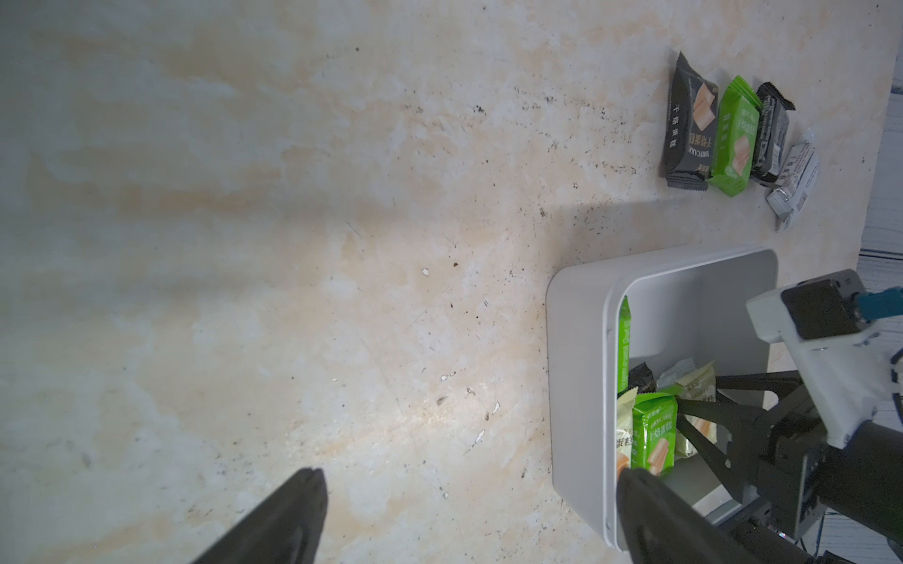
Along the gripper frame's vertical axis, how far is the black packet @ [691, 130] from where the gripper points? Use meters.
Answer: Up 0.080 m.
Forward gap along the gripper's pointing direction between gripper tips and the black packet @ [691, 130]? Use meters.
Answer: 0.209 m.
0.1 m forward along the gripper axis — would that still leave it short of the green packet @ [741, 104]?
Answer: Yes.
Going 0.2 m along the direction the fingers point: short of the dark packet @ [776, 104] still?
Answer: Yes.
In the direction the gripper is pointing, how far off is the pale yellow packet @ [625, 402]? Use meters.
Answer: 0.110 m.
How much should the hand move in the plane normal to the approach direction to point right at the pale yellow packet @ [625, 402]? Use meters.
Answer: Right 0.125 m, down 0.087 m.
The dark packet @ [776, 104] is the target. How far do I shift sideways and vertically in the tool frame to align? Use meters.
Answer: Right 0.298 m, up 0.099 m.
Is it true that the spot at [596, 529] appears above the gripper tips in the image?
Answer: No.
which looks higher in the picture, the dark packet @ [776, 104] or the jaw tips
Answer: The dark packet @ [776, 104].
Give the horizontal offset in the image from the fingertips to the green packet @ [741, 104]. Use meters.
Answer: Right 0.242 m.
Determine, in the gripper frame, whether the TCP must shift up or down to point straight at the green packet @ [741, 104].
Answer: Up.
